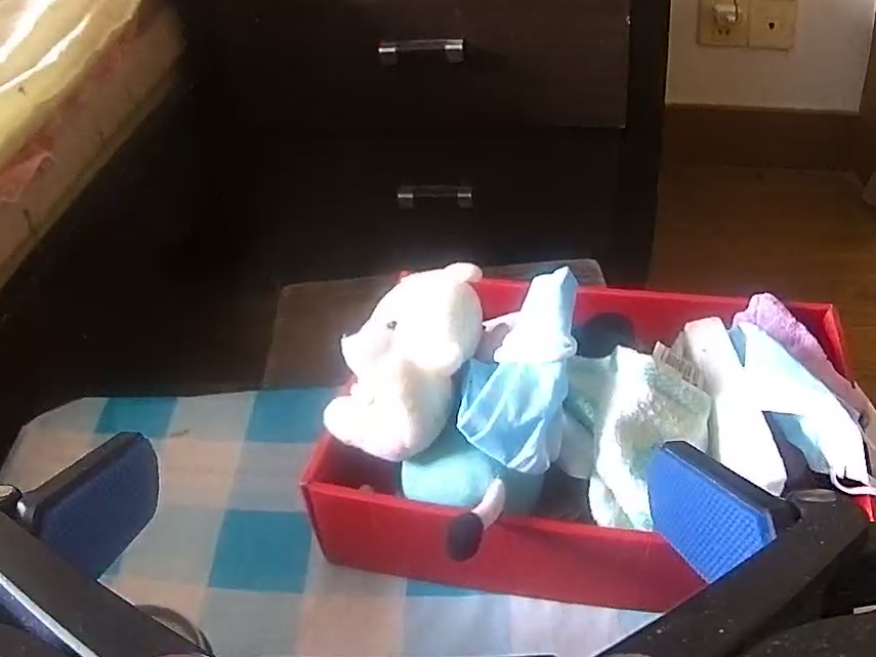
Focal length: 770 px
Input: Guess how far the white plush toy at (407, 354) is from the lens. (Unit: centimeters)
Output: Close to 35.8 cm.
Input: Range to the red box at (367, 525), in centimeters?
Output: The depth is 36.1 cm.
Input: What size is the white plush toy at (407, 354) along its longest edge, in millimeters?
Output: Roughly 99 mm.
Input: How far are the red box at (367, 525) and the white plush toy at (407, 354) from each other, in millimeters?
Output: roughly 88 mm
